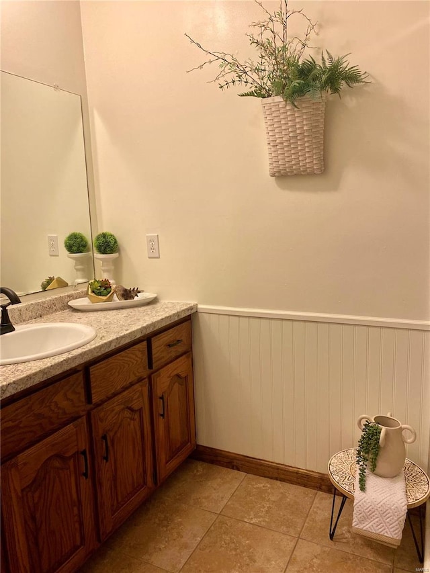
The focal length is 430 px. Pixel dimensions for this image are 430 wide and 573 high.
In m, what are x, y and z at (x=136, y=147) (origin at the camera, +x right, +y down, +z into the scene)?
(-0.39, -0.68, 2.12)

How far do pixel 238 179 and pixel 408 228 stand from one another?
2.39 ft

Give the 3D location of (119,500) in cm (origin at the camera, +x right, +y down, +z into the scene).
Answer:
(-36, 81, 163)

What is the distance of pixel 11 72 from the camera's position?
1810 mm

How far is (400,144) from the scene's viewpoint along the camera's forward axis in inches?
63.1

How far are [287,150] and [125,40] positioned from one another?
102cm

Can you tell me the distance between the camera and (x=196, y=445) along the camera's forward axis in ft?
7.27

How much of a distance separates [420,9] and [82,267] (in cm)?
178

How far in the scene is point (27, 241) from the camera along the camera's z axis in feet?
6.26

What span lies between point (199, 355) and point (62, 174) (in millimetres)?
1099

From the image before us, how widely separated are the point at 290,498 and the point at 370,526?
0.48 meters

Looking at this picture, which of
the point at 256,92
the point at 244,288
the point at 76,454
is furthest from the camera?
the point at 244,288

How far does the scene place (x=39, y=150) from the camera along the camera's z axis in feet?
6.42

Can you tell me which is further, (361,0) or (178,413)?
(178,413)

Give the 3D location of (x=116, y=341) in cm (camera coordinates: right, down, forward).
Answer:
(-35, 20, 155)

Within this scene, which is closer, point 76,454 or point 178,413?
point 76,454

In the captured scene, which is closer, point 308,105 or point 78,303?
point 308,105

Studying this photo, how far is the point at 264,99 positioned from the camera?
1667 mm

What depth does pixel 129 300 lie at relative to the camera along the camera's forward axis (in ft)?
6.66

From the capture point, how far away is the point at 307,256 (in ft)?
5.98

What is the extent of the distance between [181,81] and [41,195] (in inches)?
32.3

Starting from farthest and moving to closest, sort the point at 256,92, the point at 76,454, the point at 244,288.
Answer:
the point at 244,288 → the point at 256,92 → the point at 76,454

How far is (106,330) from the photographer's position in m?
1.66
